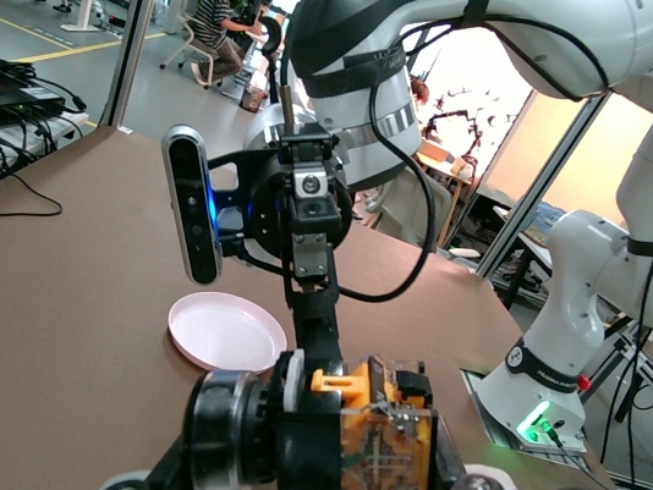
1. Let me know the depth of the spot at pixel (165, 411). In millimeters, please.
About 579 mm
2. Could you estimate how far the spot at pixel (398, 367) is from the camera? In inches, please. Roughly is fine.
About 6 in
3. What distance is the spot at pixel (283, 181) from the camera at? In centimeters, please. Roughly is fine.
About 36 cm
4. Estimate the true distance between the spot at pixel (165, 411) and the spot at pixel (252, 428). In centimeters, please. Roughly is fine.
About 51 cm
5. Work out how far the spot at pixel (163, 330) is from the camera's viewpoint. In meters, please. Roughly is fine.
About 0.70 m
